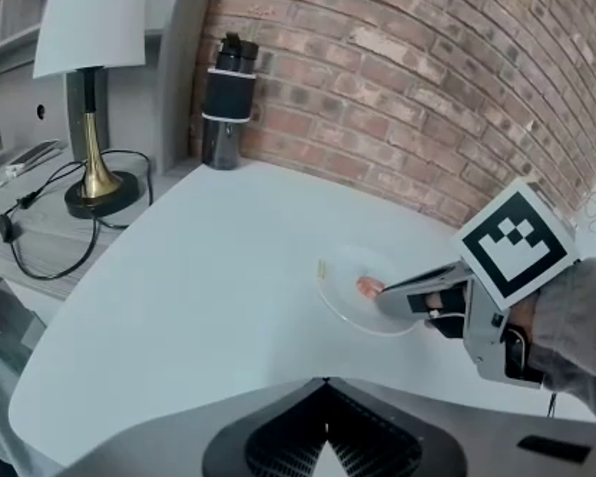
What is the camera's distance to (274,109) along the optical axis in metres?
0.475

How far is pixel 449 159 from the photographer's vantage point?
0.492m

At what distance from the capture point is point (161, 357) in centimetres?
14.3

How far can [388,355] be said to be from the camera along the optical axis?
0.186 metres

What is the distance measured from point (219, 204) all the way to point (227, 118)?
0.566 ft

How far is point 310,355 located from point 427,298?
11.8 centimetres

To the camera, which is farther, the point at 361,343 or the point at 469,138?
the point at 469,138

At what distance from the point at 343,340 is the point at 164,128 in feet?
1.572

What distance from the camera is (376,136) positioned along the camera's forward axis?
1.603ft

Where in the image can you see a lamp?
(90, 42)

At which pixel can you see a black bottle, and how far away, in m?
[225, 100], 0.362 m

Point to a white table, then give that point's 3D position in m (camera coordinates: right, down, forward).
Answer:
[185,298], at (-0.108, 0.054, 0.192)

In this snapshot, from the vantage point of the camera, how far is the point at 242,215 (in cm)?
32.8

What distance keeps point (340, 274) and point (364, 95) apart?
1.373 feet

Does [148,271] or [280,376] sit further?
[148,271]

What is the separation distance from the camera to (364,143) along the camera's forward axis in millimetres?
502

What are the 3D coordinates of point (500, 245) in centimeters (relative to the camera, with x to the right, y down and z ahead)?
(12.5, -0.1, 10.2)

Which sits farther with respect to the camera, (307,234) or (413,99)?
(413,99)

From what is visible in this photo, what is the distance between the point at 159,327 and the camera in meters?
0.162

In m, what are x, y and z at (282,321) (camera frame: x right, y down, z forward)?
(-0.016, 0.079, 0.197)
